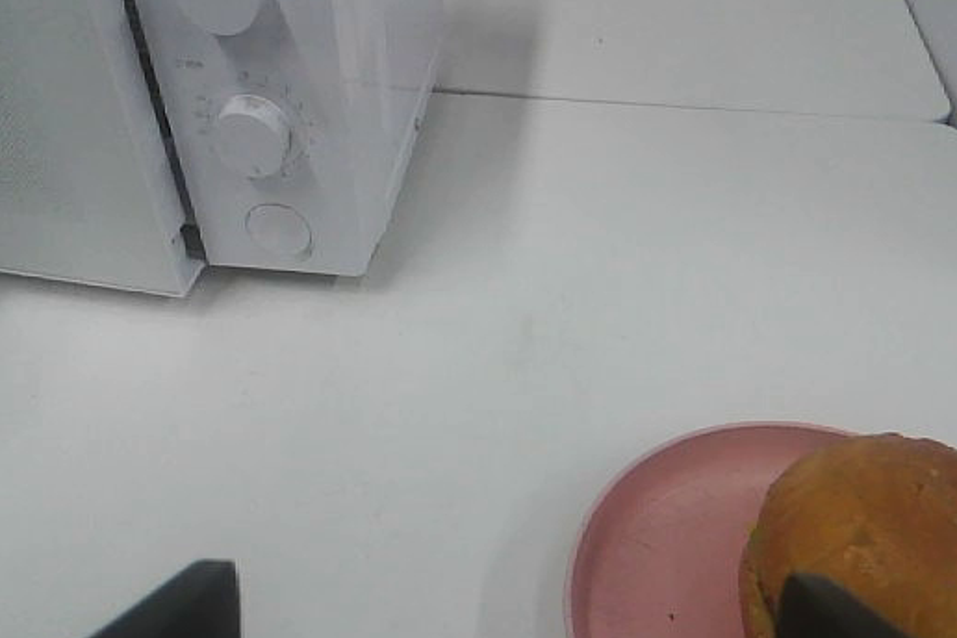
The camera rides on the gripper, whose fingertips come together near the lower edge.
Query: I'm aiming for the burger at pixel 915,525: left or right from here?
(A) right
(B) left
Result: (A) right
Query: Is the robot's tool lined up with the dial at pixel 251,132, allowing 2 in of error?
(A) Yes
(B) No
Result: (B) No
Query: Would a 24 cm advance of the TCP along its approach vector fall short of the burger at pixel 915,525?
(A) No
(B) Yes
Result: (A) No
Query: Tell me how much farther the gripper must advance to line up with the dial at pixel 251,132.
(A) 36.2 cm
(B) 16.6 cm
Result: (A) 36.2 cm
